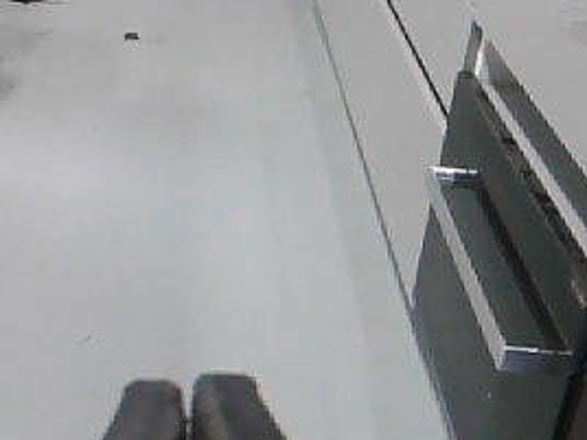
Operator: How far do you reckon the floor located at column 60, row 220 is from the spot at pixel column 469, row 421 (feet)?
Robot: 3.2 feet
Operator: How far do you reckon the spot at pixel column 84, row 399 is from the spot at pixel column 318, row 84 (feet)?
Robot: 4.8 feet
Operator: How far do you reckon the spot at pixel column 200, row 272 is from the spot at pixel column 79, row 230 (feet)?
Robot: 0.8 feet
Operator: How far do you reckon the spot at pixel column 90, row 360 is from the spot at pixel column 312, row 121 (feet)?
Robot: 3.7 feet
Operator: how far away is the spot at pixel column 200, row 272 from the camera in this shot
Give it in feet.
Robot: 6.4 feet
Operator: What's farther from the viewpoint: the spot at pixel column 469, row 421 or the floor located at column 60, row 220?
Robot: The floor located at column 60, row 220
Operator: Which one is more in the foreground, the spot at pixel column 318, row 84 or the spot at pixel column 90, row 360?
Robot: The spot at pixel column 90, row 360
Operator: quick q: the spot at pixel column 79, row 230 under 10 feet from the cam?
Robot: Yes
